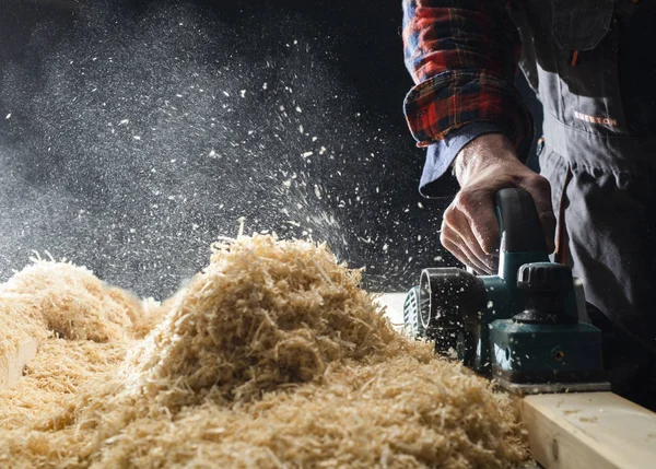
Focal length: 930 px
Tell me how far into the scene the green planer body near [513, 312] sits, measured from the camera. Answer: Measured from the camera, the green planer body near [513, 312] is 91 centimetres away.
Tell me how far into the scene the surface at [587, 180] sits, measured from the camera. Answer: Measured from the camera, the surface at [587, 180] is 123 centimetres away.
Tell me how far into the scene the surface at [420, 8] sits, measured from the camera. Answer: Measured from the camera, the surface at [420, 8] is 125 centimetres away.
